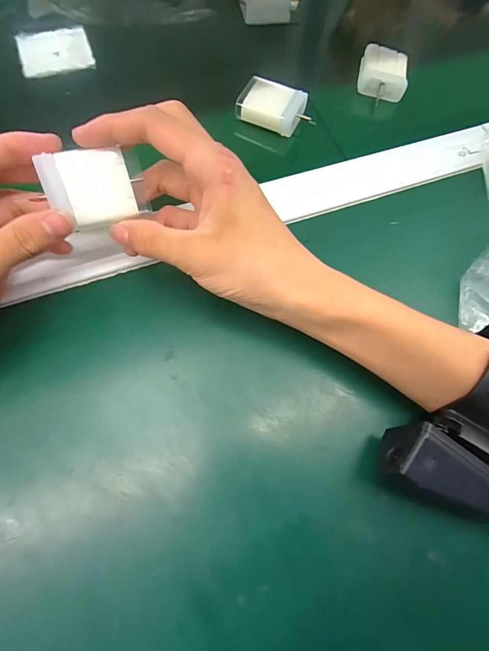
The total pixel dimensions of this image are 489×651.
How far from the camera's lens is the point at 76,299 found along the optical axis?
23.0 cm

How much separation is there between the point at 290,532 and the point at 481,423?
0.390 ft

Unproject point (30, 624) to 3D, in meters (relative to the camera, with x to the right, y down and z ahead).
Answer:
(-0.108, 0.151, 0.172)

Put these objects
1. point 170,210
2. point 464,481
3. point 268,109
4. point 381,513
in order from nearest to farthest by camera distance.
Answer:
point 464,481 → point 381,513 → point 170,210 → point 268,109

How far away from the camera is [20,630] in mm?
171

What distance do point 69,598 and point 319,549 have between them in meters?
0.134

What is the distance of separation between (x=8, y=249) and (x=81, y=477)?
0.440 ft

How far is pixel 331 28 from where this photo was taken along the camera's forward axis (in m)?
1.056

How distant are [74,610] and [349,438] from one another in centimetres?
17.4

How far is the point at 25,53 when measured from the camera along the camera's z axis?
2.872 ft

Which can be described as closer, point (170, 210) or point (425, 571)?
point (425, 571)

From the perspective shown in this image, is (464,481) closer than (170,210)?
Yes

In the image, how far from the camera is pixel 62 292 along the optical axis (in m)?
0.230

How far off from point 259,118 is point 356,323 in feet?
0.694

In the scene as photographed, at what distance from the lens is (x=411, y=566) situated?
7.33 inches

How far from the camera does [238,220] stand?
17.7 centimetres

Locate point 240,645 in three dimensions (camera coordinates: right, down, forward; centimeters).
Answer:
(-0.2, 16.1, 17.1)

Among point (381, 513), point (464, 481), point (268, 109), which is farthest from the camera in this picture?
point (268, 109)

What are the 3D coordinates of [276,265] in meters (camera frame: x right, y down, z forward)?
(0.017, -0.032, 0.179)

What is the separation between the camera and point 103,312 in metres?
0.229

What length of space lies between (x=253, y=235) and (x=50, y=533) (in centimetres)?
19.8

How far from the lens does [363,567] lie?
0.185 meters

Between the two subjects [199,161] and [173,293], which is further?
[173,293]
